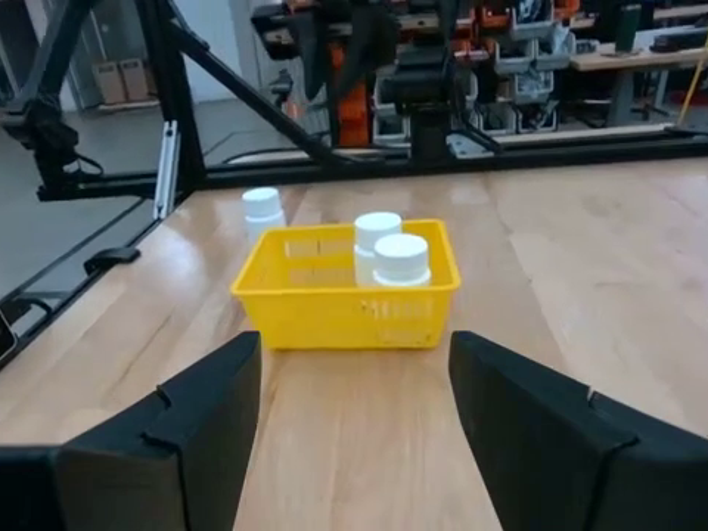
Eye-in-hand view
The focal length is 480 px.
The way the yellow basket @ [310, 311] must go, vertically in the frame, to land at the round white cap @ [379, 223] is up.
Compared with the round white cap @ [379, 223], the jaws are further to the left in the image.
